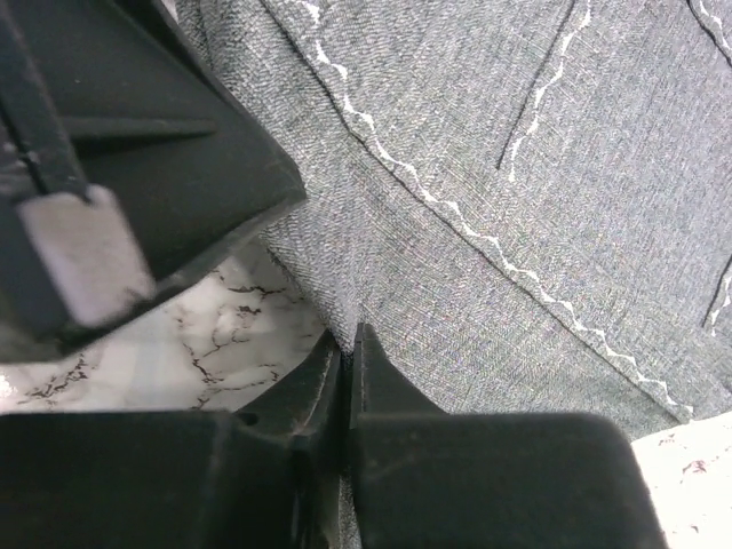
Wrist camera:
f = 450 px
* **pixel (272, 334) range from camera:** 14.7 centimeters
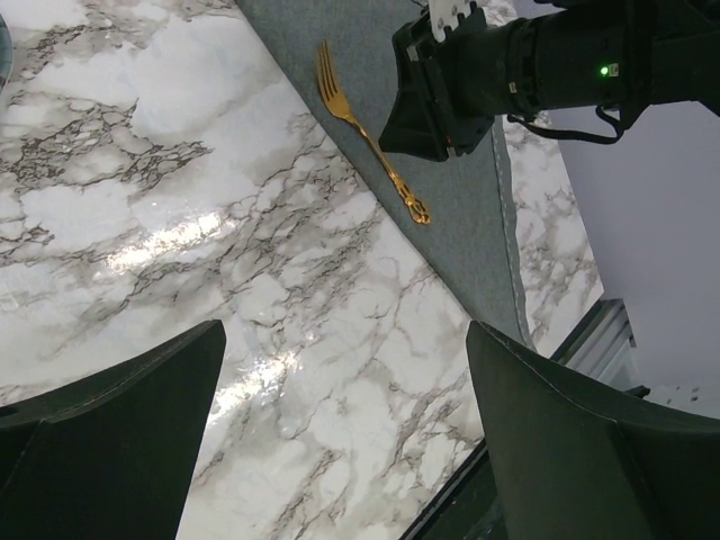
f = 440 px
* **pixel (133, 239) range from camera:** 29.1 centimeters
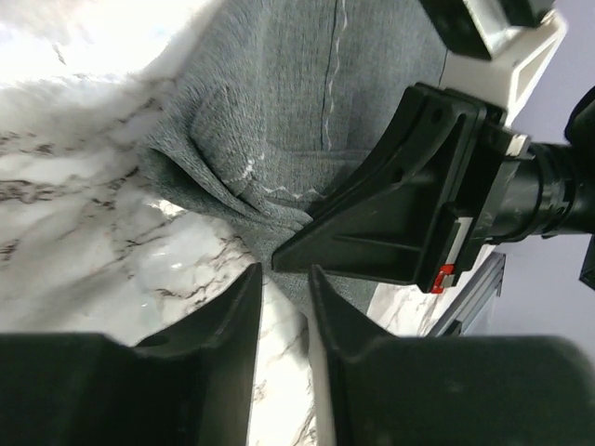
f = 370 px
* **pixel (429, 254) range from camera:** 19.5 centimeters
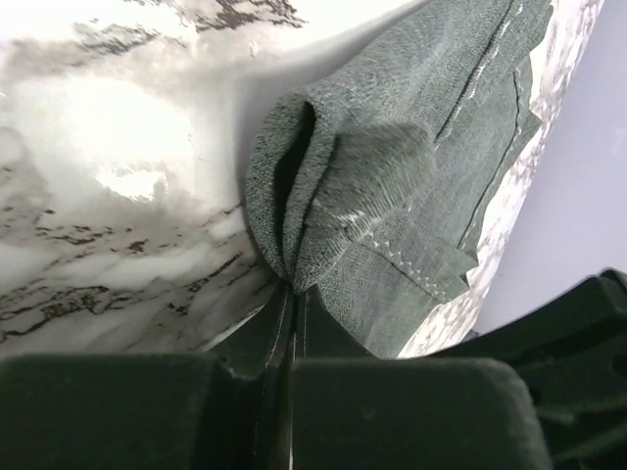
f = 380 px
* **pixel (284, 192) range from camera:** 12.1 centimeters
